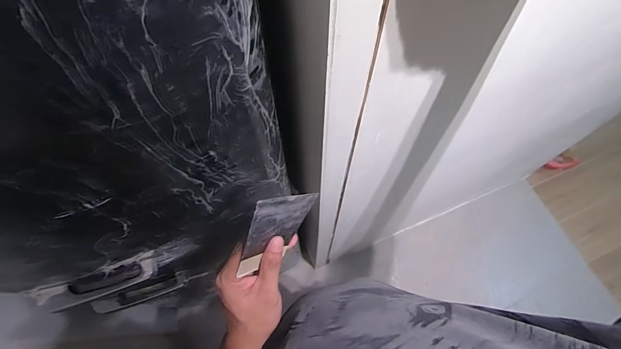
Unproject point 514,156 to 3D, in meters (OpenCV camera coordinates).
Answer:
(1.033, -0.091, 1.690)

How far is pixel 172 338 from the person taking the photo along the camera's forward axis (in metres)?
1.257

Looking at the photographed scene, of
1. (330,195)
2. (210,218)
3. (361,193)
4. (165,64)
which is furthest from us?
(361,193)

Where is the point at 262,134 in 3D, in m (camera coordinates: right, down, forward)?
(-0.066, -0.056, 0.460)

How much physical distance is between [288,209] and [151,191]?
0.200m

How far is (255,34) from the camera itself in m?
0.324

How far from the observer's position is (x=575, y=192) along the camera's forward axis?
1755mm

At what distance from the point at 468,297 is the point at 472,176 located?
60.5cm

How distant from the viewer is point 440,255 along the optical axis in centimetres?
166.6

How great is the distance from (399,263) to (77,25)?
1593 millimetres

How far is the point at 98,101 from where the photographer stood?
283mm

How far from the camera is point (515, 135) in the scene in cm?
164.5

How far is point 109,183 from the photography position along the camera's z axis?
39.7cm

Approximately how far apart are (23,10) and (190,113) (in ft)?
0.519

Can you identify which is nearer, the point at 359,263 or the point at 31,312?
the point at 31,312

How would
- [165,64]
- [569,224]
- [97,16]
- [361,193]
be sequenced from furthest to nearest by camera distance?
[569,224]
[361,193]
[165,64]
[97,16]

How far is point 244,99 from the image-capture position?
1.226 ft

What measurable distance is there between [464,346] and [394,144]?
0.332 m

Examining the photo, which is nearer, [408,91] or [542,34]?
[408,91]

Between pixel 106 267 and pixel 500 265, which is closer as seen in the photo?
pixel 106 267

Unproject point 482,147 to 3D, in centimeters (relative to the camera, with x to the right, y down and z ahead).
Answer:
(88.4, -14.1, 171.1)

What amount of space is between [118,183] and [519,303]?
1.747 m

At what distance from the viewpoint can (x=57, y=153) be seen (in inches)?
13.38
